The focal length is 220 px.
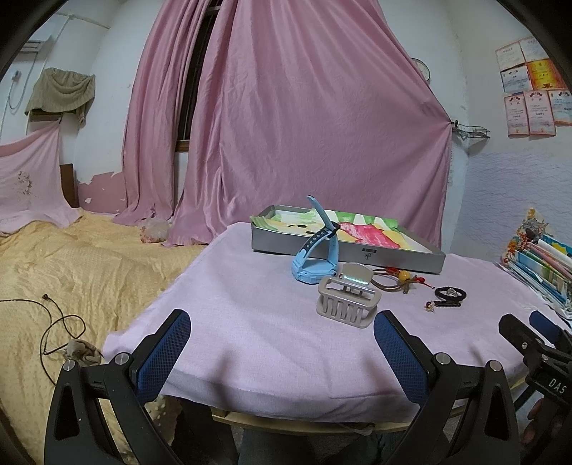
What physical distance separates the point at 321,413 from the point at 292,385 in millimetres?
33

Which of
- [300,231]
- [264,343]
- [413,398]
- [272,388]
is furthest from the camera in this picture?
[300,231]

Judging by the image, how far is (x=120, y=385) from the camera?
0.155ft

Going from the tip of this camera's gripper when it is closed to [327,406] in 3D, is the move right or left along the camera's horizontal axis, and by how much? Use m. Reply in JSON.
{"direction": "right", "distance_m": 0.031}

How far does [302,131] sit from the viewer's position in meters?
1.047

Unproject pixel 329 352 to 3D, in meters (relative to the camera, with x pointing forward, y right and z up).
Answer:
(0.160, 0.037, -0.083)

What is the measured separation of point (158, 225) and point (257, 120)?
82.2cm

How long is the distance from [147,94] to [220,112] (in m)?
0.787

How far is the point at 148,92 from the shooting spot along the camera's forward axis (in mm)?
1087

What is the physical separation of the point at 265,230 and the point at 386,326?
0.828ft

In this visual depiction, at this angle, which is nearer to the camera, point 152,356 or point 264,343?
point 152,356

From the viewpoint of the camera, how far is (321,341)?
0.564 feet

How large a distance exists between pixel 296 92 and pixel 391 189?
0.763 metres

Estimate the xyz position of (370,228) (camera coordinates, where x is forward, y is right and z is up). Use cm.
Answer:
(52.4, 22.1, 5.4)

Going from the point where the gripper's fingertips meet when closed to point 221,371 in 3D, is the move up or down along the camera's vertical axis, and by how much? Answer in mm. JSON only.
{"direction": "down", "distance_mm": 50}

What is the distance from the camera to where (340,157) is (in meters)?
1.081

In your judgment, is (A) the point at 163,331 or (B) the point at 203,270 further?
(B) the point at 203,270

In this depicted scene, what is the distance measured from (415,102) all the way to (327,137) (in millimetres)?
626

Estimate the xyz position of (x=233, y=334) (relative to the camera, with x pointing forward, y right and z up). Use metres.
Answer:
(0.169, -0.041, -0.070)

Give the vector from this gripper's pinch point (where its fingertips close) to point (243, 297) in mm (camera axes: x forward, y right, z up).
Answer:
(90, -40, -15)

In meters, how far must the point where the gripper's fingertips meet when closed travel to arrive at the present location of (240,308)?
0.085

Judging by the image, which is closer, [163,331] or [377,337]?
[163,331]

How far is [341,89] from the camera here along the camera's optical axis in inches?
37.87

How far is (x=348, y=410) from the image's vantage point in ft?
0.399

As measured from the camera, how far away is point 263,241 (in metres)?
0.332

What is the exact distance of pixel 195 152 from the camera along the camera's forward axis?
1.052 metres

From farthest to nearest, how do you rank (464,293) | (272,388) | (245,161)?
(245,161) > (464,293) > (272,388)
